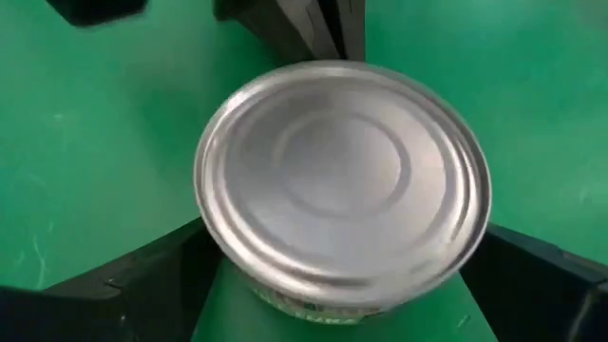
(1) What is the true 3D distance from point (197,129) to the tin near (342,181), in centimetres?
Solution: About 7.7 centimetres apart.
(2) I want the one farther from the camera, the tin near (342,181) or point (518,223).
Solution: Point (518,223), I'd say.
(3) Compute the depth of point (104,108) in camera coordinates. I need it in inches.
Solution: Looks like 5.7 inches.
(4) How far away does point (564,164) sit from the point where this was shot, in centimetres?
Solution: Depth: 14.5 centimetres.
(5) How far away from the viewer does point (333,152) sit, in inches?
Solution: Approximately 3.9 inches.
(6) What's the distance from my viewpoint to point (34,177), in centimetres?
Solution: 12.7 centimetres from the camera.
